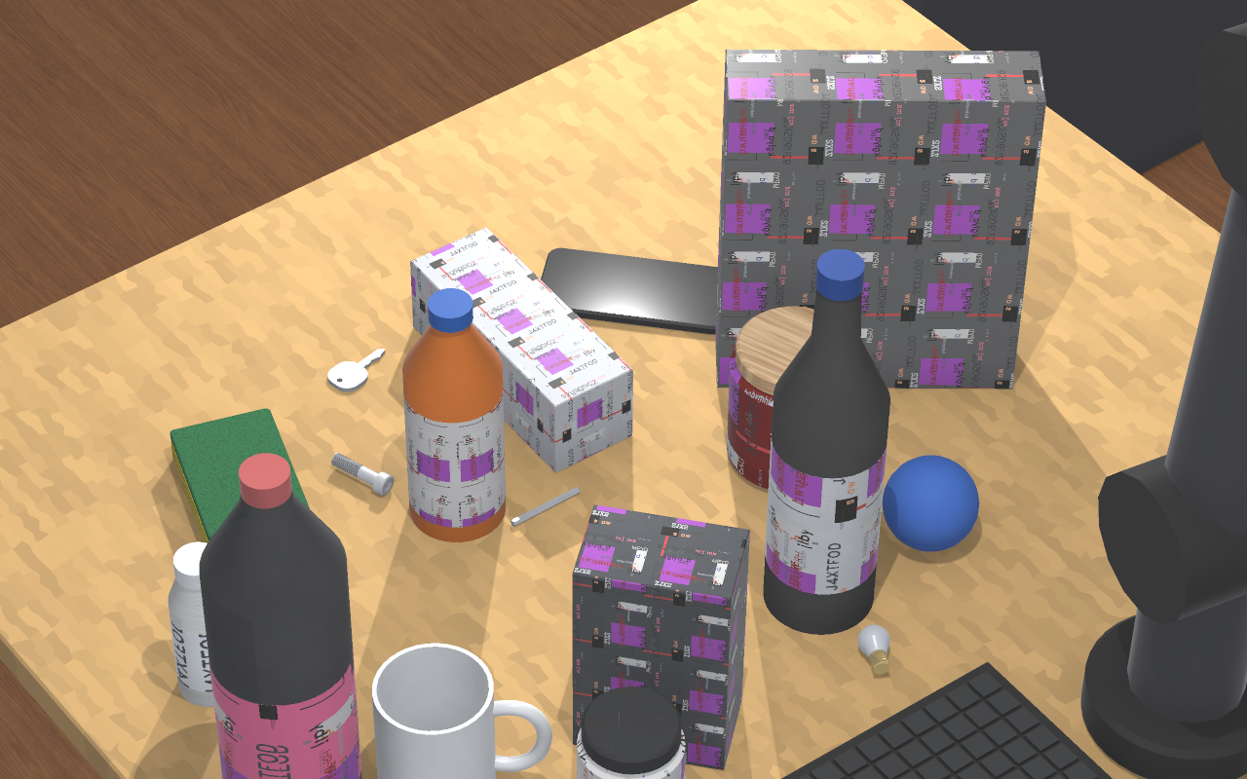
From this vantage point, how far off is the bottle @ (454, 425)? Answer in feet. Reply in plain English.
About 7.5 feet from the camera.

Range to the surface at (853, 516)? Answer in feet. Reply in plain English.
Its depth is about 7.4 feet.

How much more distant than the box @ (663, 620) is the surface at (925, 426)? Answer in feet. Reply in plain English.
By about 1.1 feet.

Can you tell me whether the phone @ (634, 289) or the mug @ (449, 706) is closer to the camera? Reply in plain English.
I'd say the mug.

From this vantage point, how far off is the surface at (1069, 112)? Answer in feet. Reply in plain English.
Around 12.4 feet.

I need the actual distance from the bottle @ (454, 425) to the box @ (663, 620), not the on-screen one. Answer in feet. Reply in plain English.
0.8 feet

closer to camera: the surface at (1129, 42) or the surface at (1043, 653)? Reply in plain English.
the surface at (1043, 653)

